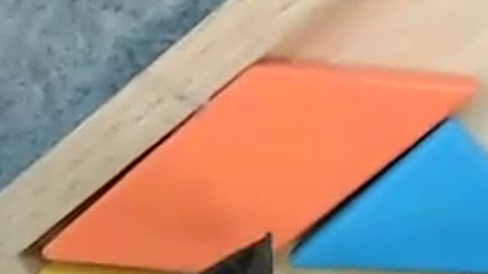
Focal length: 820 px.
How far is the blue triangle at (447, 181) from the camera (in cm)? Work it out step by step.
Physical span ≈ 2.5 cm
Edge pixels: (443, 273), (450, 119)
Span in pixels = sqrt((450 - 443)^2 + (273 - 119)^2) = 154 px
Distance = focal length * physical span / span in pixels = 820 * 2.5 / 154 = 13.3 cm
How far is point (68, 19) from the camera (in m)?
0.134
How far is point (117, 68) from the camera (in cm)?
13.6
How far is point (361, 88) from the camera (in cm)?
12.3
